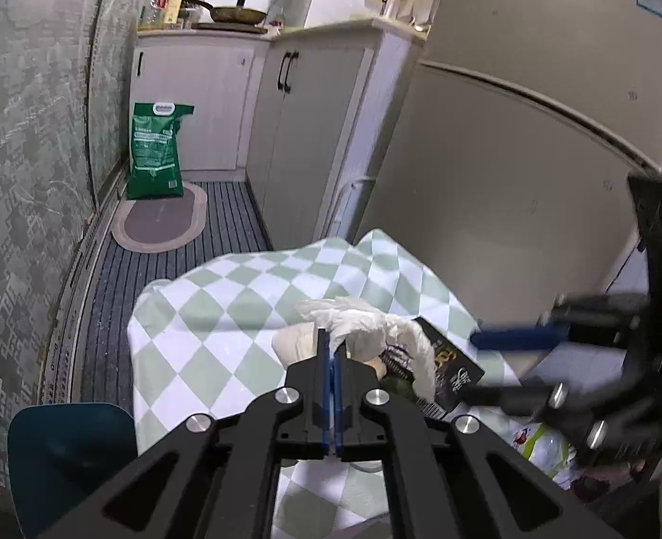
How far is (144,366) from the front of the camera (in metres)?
0.14

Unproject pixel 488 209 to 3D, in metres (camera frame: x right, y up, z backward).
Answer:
(0.192, 0.072, -0.311)

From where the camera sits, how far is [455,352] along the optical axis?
19.6 centimetres

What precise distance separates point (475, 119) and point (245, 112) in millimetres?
1128

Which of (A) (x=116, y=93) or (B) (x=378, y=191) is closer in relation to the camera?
(B) (x=378, y=191)

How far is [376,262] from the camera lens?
11.63 inches

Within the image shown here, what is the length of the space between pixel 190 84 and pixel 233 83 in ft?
0.63

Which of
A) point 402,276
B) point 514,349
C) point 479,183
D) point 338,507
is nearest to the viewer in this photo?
point 338,507

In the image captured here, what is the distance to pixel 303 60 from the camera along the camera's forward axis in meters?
0.63

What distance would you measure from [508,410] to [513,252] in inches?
9.59

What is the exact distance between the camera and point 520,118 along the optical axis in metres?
0.24

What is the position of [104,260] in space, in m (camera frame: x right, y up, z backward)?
(-0.738, 0.028, -0.735)

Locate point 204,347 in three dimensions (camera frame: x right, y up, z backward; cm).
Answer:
(-8.5, -5.2, -17.7)

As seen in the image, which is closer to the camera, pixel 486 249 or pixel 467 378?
pixel 467 378

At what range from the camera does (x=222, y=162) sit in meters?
1.26

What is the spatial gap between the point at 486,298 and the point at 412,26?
1199 mm

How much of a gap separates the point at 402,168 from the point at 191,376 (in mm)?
427

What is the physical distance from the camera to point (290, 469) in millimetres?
132

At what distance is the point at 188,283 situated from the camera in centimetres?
21.3

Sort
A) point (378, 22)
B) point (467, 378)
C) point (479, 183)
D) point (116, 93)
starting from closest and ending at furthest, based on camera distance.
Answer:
point (467, 378), point (479, 183), point (378, 22), point (116, 93)

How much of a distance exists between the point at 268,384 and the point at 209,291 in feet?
0.28

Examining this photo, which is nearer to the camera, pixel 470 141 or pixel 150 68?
pixel 470 141

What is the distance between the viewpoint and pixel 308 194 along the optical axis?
0.64 m
